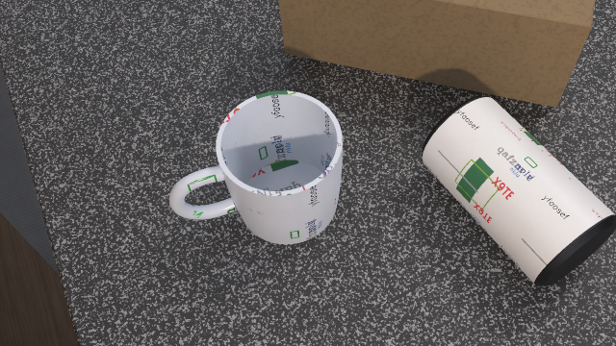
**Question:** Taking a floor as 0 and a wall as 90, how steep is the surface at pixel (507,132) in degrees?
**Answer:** 15 degrees

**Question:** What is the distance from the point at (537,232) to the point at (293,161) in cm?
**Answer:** 18.7 centimetres

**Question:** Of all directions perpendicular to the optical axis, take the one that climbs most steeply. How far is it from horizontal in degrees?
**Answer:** 31 degrees

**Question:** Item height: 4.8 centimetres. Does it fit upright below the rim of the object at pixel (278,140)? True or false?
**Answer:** true

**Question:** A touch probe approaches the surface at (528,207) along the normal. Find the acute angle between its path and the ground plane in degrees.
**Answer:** 58 degrees

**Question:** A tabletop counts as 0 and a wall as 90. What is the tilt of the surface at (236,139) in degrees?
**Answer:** 88 degrees

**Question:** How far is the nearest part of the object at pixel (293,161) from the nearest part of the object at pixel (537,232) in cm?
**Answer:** 5.8 centimetres

